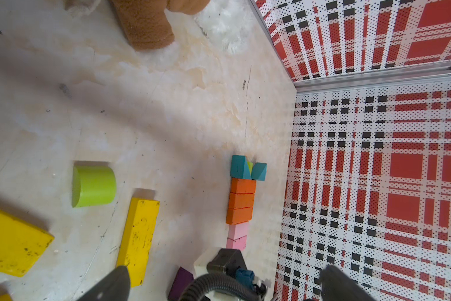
**L/R offset to the yellow bar at (14, 246) from the tips?**
Measured sideways from the fingers, the position of the yellow bar at (14, 246) is 144 mm left.

**After a 40 mm push forward along its pointing axis, is the end effector still shy of the lime cylinder?**
yes

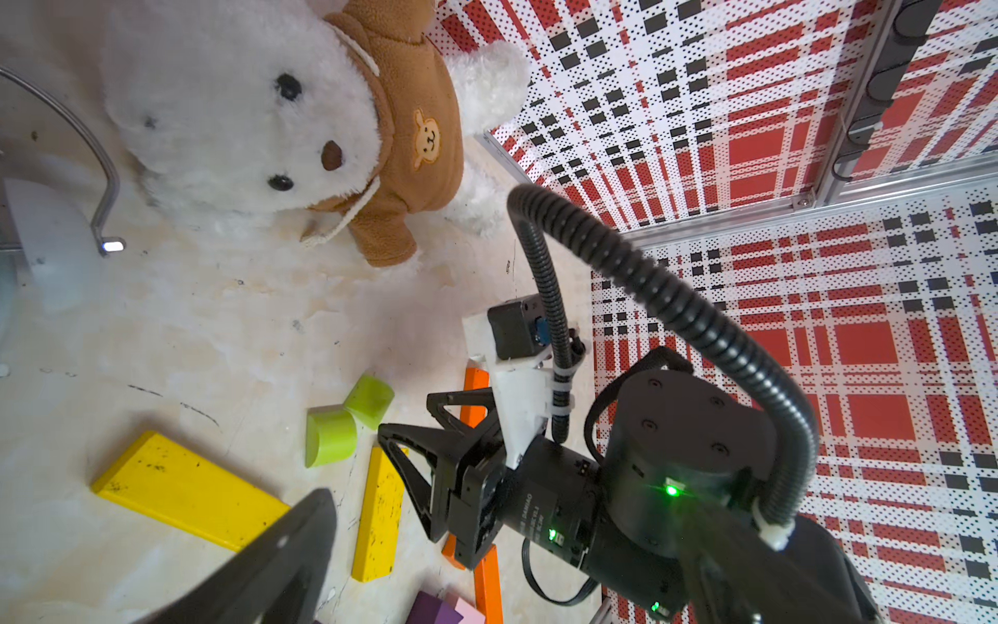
**L/R offset to the orange block at (490, 605) from the tips?**
Measured sideways from the fingers, the position of the orange block at (490, 605) is 15 mm left.

**After a 200 mm push forward along its pointing axis, is the end effector still shy of the plush bear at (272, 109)?**
no

